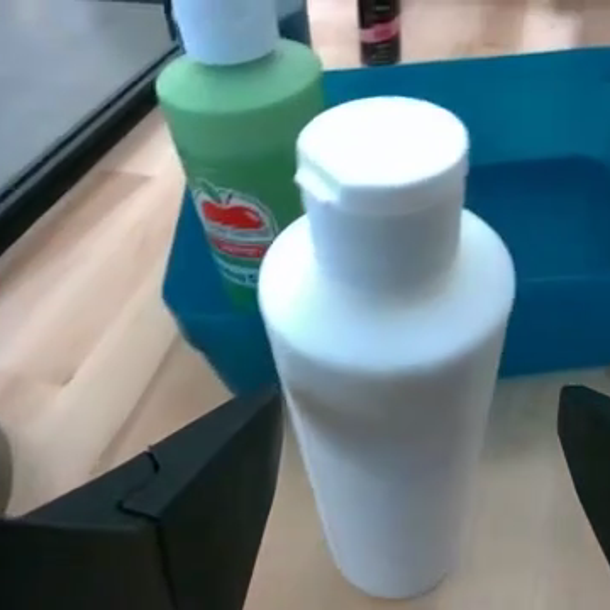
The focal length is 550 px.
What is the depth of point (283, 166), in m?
0.16
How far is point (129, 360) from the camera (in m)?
0.27
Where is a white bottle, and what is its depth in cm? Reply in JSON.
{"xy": [388, 270], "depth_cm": 8.3}
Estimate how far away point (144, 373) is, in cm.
25.9
